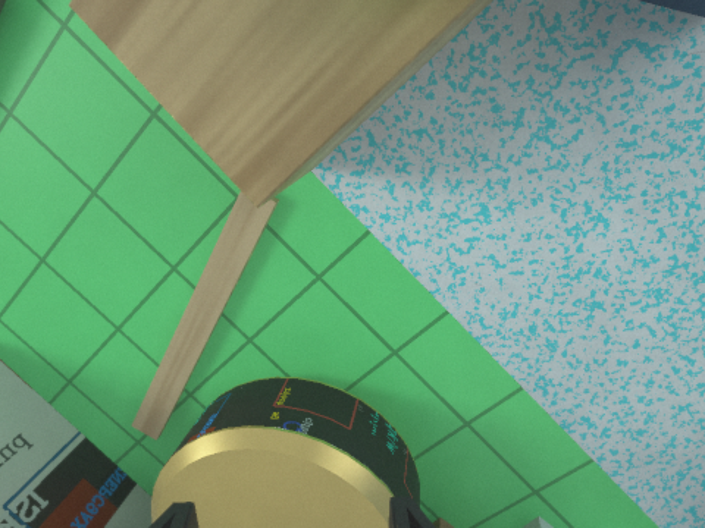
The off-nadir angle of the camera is 22°.
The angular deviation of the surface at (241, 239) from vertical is 90°.
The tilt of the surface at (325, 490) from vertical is 90°.
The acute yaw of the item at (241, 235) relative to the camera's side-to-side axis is 61°.
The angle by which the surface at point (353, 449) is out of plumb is 1°.
